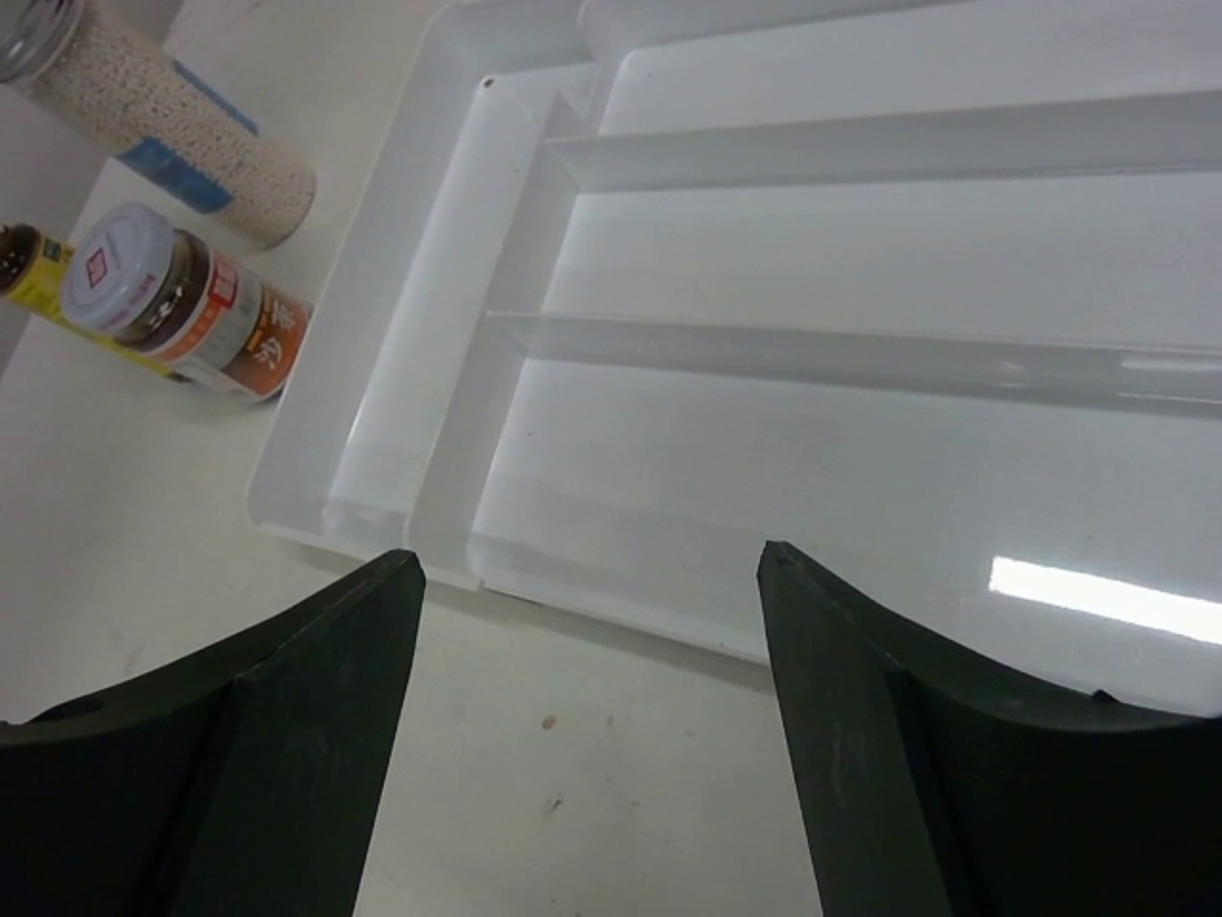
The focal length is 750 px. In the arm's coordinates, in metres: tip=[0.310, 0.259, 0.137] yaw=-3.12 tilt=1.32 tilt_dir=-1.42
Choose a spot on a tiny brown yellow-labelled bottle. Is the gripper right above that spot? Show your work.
Tiny brown yellow-labelled bottle: at (35, 258)
Spot straight below the gripper: (746, 643)
Error right in the picture ≈ -0.300 m
Error up in the picture ≈ 0.191 m
Picture right, in the arm's axes = (cos(yaw), sin(yaw)) = (cos(-3.12), sin(-3.12)) = (-1.000, -0.022)
Picture up, in the arm's axes = (-sin(yaw), cos(yaw)) = (0.022, -1.000)
Move = error right * picture right + error up * picture up = -0.300 * (-1.000, -0.022) + 0.191 * (0.022, -1.000) = (0.304, -0.184) m
Target = tip + move = (0.310, 0.259) + (0.304, -0.184) = (0.614, 0.075) m
Length of the move = sqrt(0.304^2 + (-0.184)^2) = 0.355 m
Lined up (within 0.02 m)? 0.355 >= 0.02, so no
